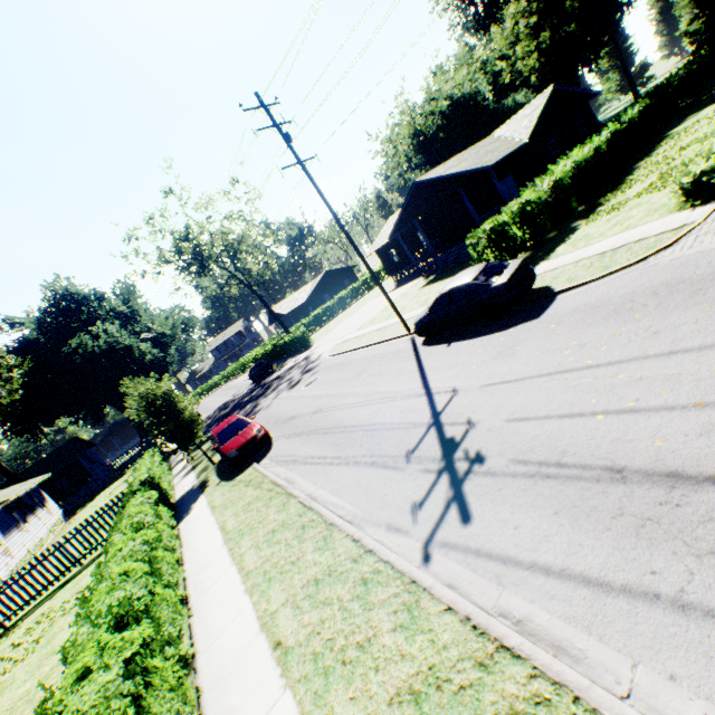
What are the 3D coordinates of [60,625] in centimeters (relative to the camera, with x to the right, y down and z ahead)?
(-957, 863, 1153)

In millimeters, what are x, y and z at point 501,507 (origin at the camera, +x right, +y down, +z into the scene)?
(2067, 2164, 5148)

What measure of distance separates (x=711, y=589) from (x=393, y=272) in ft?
132

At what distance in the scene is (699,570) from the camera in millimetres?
3232

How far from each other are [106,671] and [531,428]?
22.2 ft

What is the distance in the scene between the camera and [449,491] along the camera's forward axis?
6090 millimetres

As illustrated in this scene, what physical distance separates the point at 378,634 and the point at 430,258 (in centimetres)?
3097

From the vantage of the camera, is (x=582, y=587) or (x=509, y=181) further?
(x=509, y=181)

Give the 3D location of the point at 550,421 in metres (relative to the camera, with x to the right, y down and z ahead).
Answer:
(3.27, 1.09, 6.06)

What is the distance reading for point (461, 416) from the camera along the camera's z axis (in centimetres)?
791

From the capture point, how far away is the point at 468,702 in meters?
3.32

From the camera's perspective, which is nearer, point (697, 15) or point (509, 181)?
point (509, 181)

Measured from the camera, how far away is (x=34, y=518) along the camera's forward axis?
2914 cm

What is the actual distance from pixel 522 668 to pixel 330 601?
2969mm

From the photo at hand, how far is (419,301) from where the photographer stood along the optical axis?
2314cm

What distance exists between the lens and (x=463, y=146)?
53812 mm

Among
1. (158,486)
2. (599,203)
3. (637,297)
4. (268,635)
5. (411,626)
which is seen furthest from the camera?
(599,203)

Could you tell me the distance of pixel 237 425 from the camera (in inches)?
615

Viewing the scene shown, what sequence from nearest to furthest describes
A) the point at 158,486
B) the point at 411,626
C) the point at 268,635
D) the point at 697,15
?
1. the point at 411,626
2. the point at 268,635
3. the point at 158,486
4. the point at 697,15

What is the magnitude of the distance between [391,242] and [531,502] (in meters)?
37.1

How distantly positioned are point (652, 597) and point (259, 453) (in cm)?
1367

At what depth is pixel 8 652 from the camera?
1222cm
